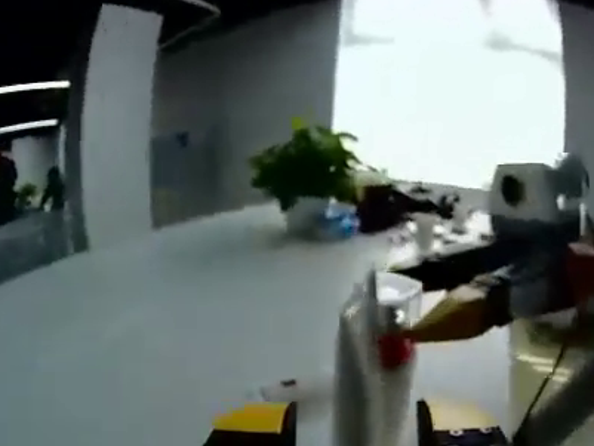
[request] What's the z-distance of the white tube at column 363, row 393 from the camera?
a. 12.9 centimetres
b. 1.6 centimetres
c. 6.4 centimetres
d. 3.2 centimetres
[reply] a
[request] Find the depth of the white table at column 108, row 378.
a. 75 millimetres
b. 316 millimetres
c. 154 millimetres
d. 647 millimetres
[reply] b
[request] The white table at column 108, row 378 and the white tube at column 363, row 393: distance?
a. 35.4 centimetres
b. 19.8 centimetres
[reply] a
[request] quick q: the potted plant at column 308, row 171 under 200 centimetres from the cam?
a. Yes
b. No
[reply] a
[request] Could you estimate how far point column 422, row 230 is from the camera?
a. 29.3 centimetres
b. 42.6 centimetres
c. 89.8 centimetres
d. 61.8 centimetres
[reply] c
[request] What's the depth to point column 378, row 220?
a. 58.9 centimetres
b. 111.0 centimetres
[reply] b
